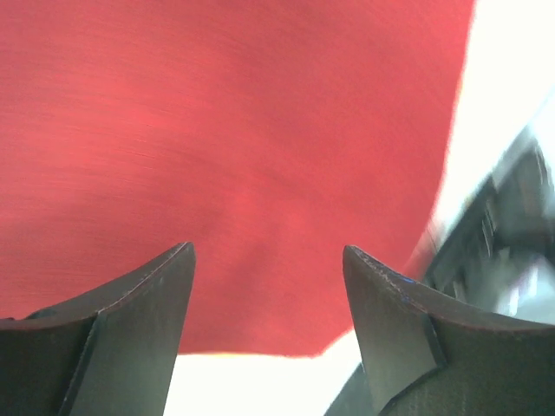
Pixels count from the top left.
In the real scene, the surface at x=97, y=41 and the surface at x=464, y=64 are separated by 302mm, point to point.
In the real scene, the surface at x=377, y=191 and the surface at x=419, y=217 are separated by 57mm, point to point.
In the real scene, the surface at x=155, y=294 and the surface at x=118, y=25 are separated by 165mm, point to point.
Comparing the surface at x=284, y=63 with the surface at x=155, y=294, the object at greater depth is the surface at x=284, y=63.
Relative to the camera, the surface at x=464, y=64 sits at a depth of 308mm.
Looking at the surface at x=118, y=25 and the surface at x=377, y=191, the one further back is the surface at x=377, y=191.
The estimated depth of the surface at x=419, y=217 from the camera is 310mm.
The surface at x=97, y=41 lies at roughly 186mm from the camera.
